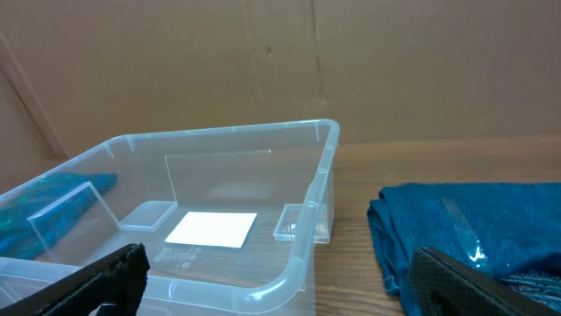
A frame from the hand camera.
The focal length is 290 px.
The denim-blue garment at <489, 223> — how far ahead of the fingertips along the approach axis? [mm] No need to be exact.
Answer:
roughly 133 mm
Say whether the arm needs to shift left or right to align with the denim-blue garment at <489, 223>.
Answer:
right
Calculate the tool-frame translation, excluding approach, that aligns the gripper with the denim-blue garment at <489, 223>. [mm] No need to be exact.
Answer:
right: 187 mm and down: 86 mm
